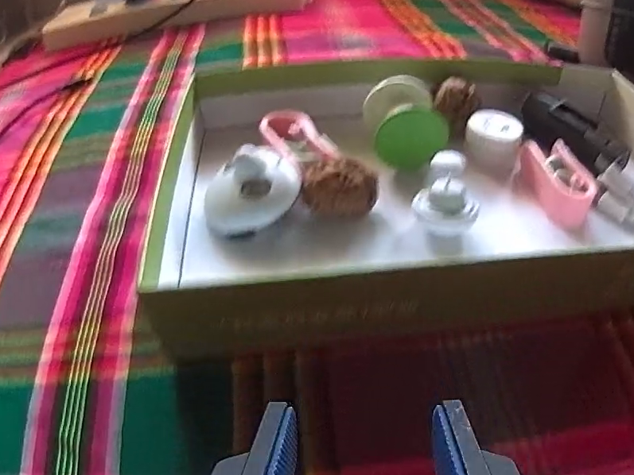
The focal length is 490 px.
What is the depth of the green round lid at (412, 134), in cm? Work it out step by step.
True size ≈ 3.2 cm
Opposite edges: (384, 162), (436, 111)
Size in the image = √((436 − 384)² + (162 − 111)²) = 73 px
Depth = focal length × true size / size in the image = 490 × 3.2 / 73 = 21.5 cm
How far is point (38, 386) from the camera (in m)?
0.14
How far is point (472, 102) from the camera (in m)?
0.23
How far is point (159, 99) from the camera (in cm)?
27.2
